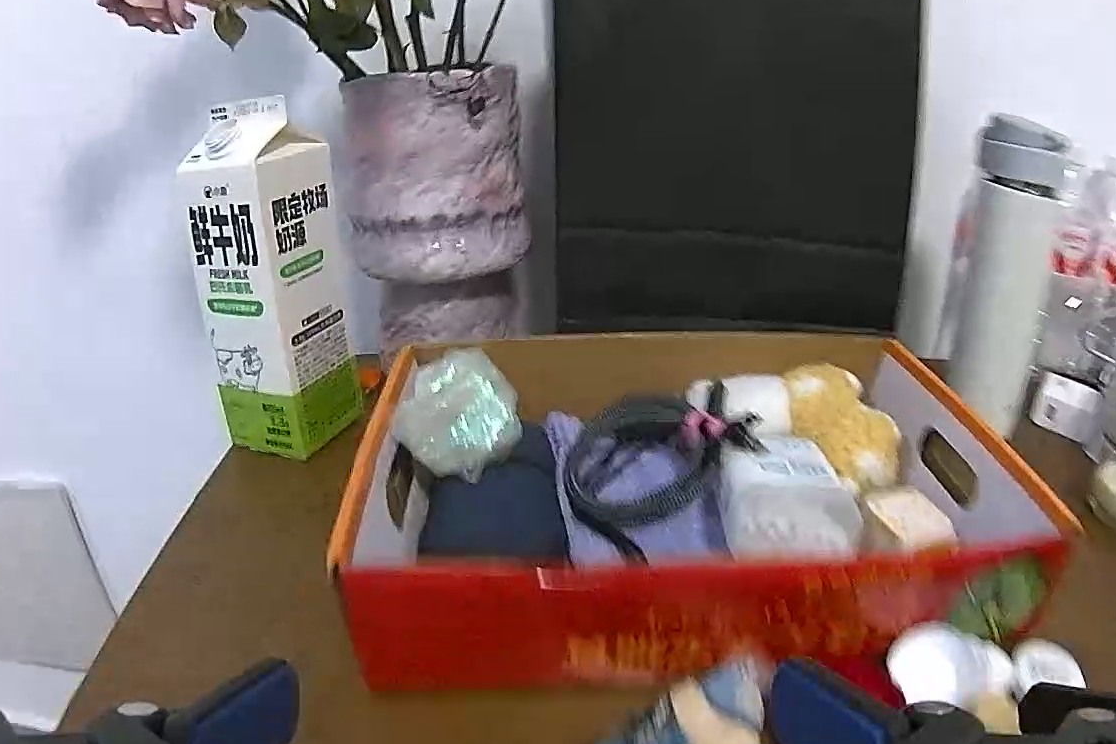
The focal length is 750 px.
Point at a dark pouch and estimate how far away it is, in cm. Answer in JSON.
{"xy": [491, 505], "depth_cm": 36.5}
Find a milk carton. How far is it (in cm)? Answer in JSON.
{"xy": [267, 310], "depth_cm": 41.6}
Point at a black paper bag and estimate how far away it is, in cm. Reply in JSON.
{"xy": [735, 142], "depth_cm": 44.2}
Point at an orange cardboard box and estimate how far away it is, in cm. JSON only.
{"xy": [646, 622], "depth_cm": 28.0}
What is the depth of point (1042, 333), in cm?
56.1
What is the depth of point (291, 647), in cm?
33.0
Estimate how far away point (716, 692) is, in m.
0.27
